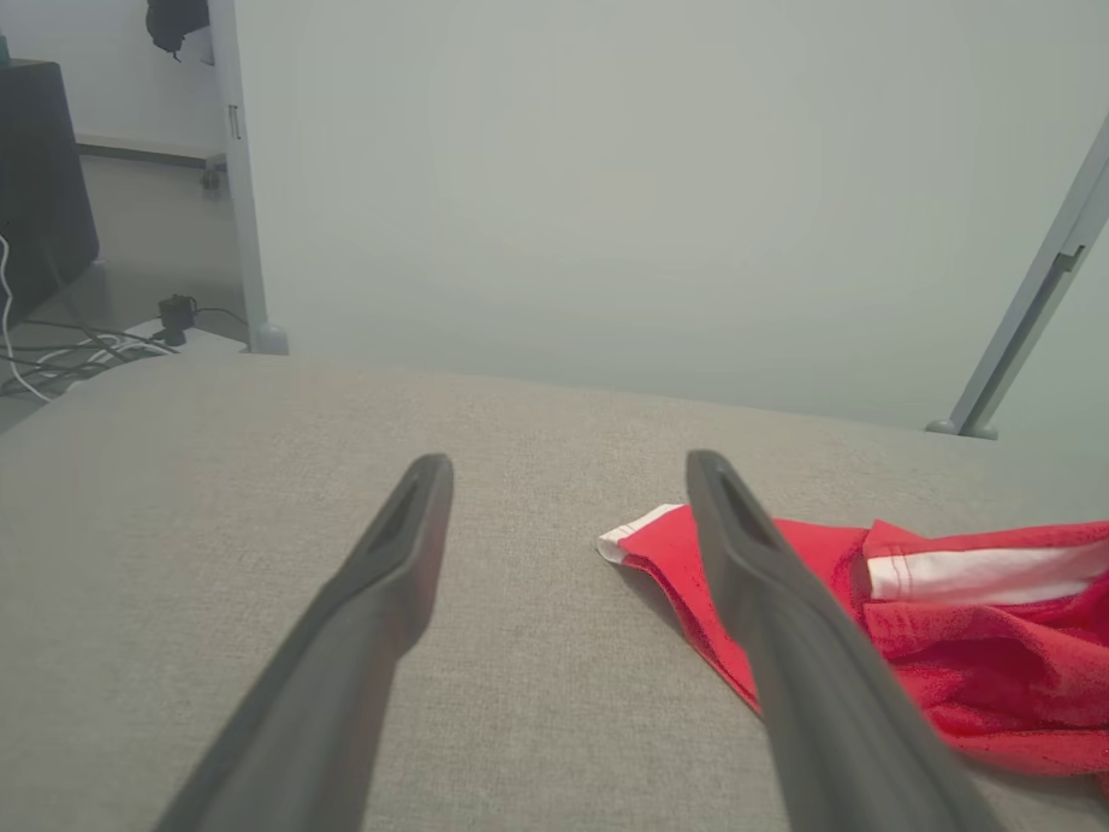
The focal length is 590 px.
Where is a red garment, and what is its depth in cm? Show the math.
Position in the image: (1095, 645)
Edge pixels: (1052, 527), (1061, 774)
Size in the image = sqrt((1061 - 1052)^2 + (774 - 527)^2) = 247 px
Actual size ≈ 10.3 cm
Distance = focal length * actual size / size in the image = 590 * 10.3 / 247 = 24.6 cm
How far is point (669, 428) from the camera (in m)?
0.456
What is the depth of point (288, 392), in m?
0.431
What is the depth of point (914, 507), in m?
0.400
